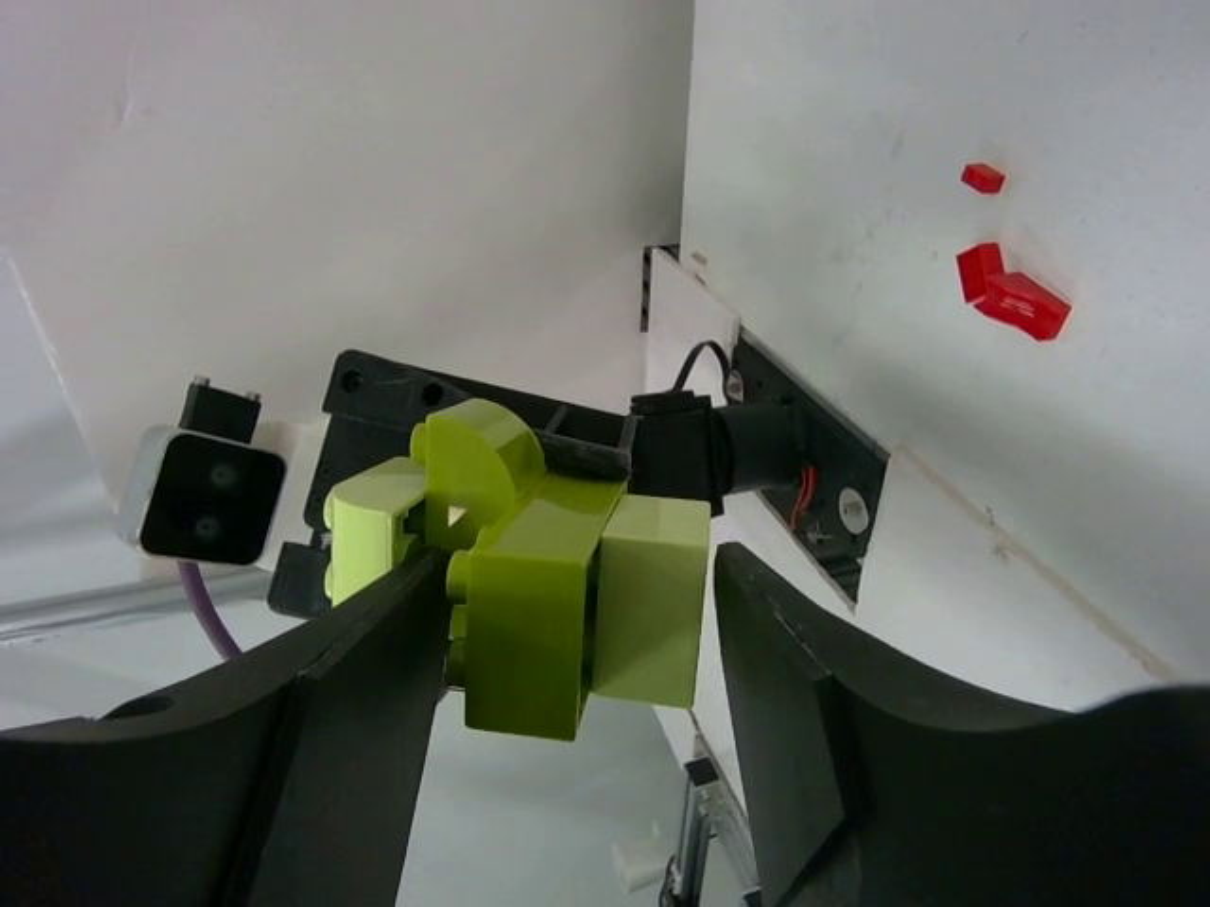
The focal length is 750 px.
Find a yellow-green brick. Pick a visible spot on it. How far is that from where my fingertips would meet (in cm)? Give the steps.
Where the fingertips would meet: at (582, 555), depth ≈ 14.9 cm
Yellow-green brick: at (656, 537), depth ≈ 13.2 cm
Forward = object depth − fingertip depth = 13.2 − 14.9 = -1.7 cm
Right of the fingertips ≈ 1.4 cm
Down from the fingertips ≈ -0.5 cm
Straight-line distance = √(forward² + right² + down²) = √((-1.7)² + 1.4² + (-0.5)²) = 2.3 cm
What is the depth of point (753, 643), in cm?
10.6
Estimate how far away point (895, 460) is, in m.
0.429
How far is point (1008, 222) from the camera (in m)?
0.326
